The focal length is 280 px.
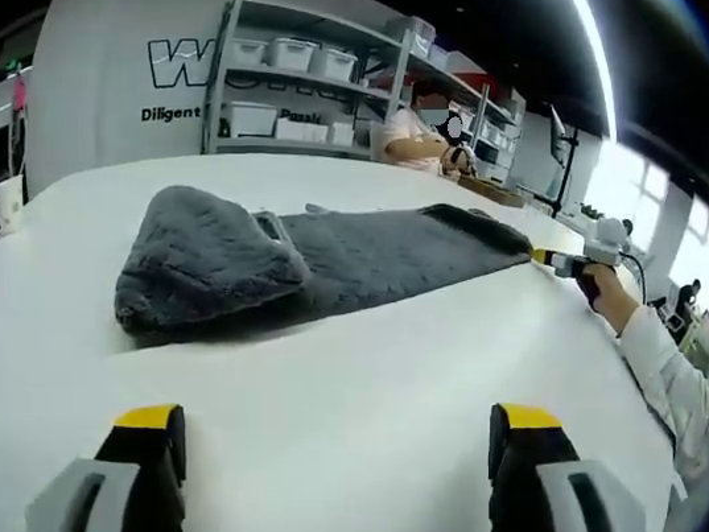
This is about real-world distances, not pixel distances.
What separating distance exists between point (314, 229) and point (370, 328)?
14.9cm

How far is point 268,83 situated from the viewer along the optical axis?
2.087 meters

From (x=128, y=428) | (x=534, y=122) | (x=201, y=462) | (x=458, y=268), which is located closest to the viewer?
(x=128, y=428)

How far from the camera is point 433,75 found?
8.665 feet

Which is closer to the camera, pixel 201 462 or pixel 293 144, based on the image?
pixel 201 462

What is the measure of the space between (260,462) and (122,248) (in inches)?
9.93

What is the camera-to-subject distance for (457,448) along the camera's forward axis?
11.8 centimetres

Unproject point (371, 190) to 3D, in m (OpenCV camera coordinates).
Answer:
(0.039, -0.165, 0.597)

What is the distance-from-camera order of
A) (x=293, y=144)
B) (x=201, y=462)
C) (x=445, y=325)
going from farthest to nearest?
1. (x=293, y=144)
2. (x=445, y=325)
3. (x=201, y=462)

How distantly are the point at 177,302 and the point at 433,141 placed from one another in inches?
57.23

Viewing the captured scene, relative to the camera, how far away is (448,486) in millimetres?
97

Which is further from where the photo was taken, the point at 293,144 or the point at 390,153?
the point at 293,144

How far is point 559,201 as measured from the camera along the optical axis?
1607 millimetres

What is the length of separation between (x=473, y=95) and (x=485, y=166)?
1420 mm

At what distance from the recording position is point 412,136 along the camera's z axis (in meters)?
1.400

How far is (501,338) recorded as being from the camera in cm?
21.5

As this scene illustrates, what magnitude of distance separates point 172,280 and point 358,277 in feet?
0.483

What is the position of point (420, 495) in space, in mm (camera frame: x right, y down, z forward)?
(32, 102, 92)

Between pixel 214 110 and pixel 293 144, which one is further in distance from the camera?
pixel 293 144

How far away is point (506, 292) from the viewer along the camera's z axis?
11.84 inches

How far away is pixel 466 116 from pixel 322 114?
184.8 cm

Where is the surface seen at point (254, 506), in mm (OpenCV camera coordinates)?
(-38, 95, 74)

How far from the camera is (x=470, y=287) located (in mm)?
289
